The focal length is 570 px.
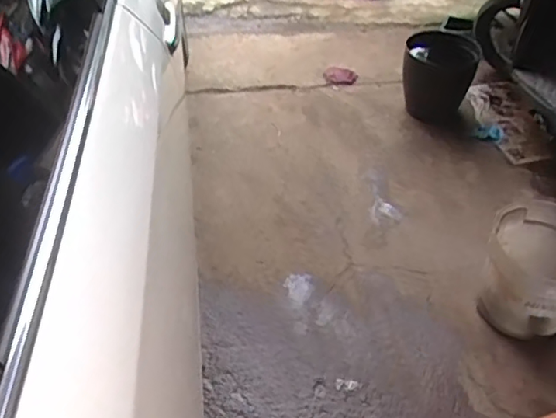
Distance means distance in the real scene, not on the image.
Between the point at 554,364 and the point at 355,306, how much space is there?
567mm

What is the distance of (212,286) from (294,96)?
1.020 meters

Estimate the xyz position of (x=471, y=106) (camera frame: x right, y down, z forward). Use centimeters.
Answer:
(77.4, -40.9, 223.7)

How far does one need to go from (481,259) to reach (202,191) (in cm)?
94.3

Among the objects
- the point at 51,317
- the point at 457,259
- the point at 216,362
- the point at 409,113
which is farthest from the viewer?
the point at 409,113

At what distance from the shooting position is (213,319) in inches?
64.49

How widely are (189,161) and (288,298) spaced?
0.609 m

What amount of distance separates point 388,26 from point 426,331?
1.590 metres

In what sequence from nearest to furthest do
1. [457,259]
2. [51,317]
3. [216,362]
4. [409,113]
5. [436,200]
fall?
1. [51,317]
2. [216,362]
3. [457,259]
4. [436,200]
5. [409,113]

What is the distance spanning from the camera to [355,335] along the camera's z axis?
63.47 inches

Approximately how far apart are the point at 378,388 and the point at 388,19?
182.1 centimetres

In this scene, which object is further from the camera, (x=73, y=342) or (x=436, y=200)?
(x=436, y=200)

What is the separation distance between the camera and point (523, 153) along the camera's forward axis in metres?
2.025

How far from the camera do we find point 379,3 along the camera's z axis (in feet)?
8.676

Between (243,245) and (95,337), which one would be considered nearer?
(95,337)

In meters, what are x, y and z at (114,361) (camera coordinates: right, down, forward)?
(-0.407, 0.380, 1.441)

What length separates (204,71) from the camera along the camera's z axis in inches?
103.19

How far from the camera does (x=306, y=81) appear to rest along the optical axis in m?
2.477

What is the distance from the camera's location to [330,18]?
111.09 inches

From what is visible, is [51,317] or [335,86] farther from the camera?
[335,86]

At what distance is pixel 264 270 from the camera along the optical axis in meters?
1.794

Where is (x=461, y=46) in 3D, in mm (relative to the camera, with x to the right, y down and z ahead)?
(683, -607, 2084)

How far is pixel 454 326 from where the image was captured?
5.248 feet
